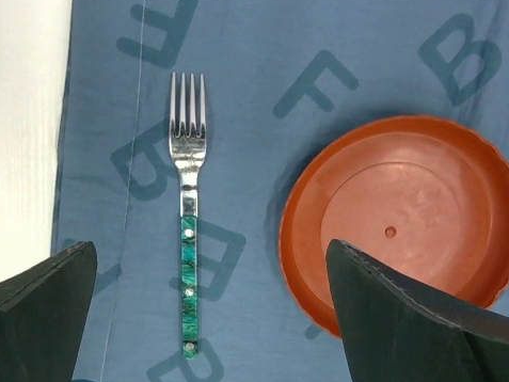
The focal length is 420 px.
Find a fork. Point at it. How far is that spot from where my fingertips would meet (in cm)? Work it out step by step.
Where the fingertips would meet: pixel (209, 251), depth ≈ 14.9 cm
Fork: pixel (186, 130), depth ≈ 28.6 cm
Ahead = object depth − fingertip depth = 28.6 − 14.9 = 13.7 cm
Right of the fingertips ≈ -1.5 cm
Down from the fingertips ≈ -6.5 cm
Distance = √(ahead² + right² + down²) = √(13.7² + (-1.5)² + (-6.5)²) = 15.2 cm
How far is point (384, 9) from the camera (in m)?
0.284
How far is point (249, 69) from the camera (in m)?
0.287
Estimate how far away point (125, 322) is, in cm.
31.9
